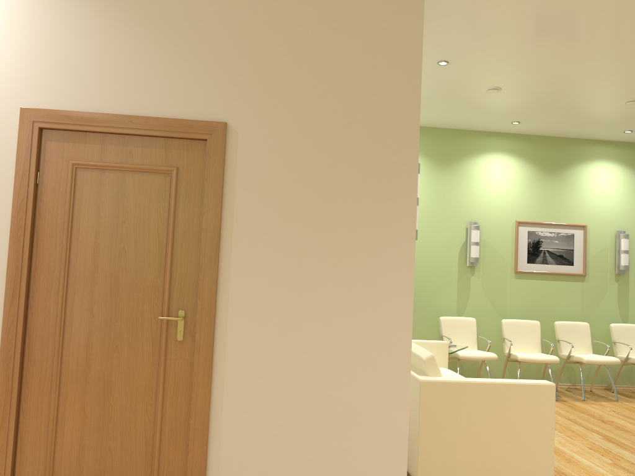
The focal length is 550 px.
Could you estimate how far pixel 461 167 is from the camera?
23.9 feet

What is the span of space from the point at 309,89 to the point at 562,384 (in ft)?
19.8

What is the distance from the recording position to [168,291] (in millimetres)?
2808

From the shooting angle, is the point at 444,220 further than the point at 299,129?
Yes

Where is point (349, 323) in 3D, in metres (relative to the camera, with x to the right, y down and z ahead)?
(0.17, 0.45, 2.89)

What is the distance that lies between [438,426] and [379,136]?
1779 millimetres

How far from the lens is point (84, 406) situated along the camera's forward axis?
2.74m

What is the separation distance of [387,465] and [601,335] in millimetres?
5645

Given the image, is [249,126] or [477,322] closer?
[249,126]

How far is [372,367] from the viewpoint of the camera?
9.49 feet

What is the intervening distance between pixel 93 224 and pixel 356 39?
169 cm

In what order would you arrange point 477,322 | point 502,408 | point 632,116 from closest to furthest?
point 502,408
point 632,116
point 477,322

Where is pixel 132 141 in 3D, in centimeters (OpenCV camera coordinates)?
(-96, -50, 284)

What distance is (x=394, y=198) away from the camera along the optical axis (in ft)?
9.69

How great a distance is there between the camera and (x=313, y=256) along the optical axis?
289 centimetres

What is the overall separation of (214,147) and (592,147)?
6352mm

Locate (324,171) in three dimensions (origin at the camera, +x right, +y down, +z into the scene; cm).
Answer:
(4, -35, 292)

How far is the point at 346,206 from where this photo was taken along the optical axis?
293cm

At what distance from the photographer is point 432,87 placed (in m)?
5.76

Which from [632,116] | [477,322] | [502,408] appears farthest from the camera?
[477,322]

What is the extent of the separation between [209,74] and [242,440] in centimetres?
191

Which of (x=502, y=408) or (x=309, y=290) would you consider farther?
(x=502, y=408)

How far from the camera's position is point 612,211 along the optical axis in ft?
24.5
